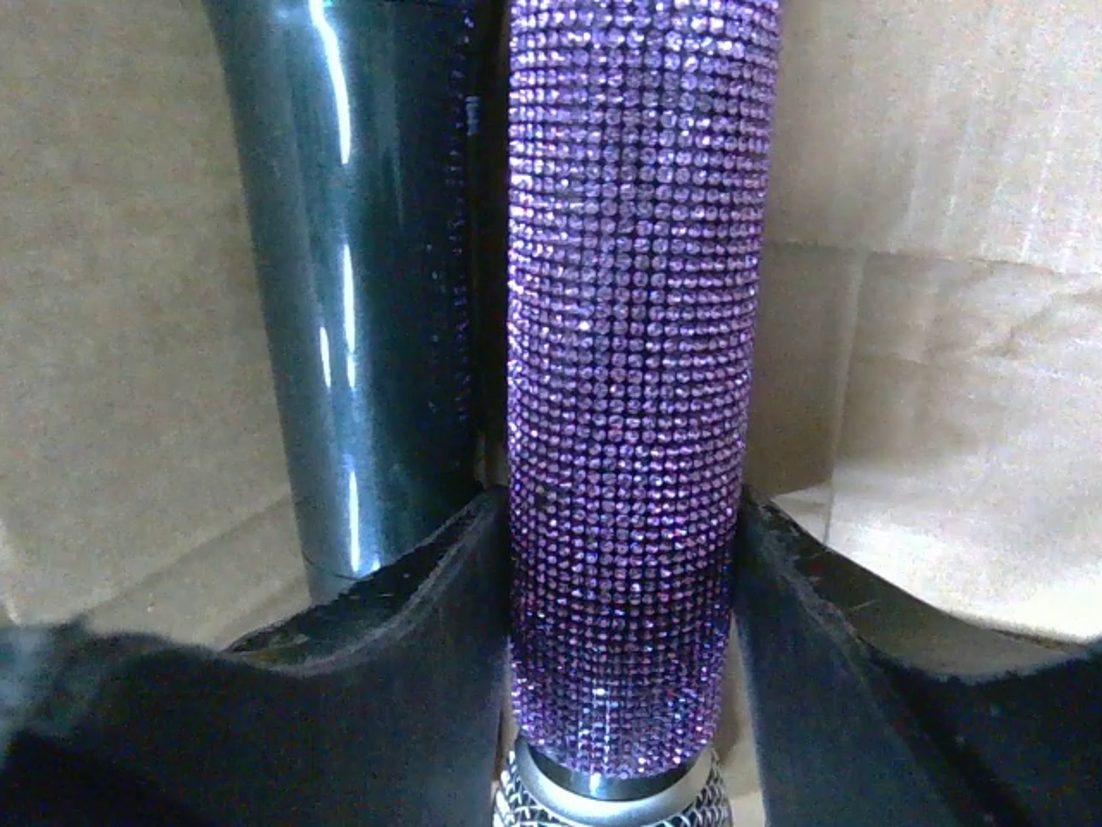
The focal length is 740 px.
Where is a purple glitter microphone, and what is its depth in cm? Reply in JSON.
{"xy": [641, 76], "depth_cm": 9.3}
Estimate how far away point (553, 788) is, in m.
0.125
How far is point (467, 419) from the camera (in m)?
0.132
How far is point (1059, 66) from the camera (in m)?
0.113
